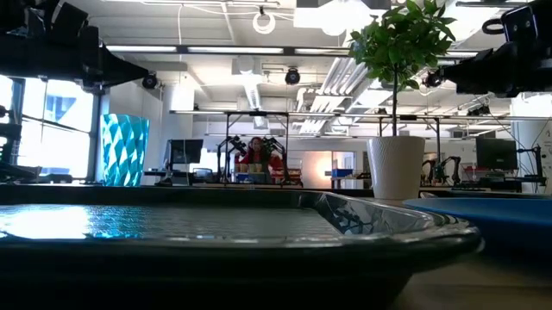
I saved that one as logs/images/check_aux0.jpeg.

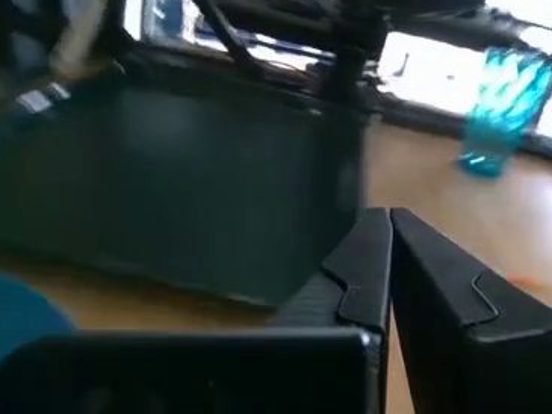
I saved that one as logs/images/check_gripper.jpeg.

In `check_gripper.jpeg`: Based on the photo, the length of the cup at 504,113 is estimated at 6.7 in.
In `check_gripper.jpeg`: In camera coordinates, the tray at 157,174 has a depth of 18.0 in.
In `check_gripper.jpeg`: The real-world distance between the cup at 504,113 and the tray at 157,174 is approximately 16.4 in.
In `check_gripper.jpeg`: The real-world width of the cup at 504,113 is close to 3.0 in.
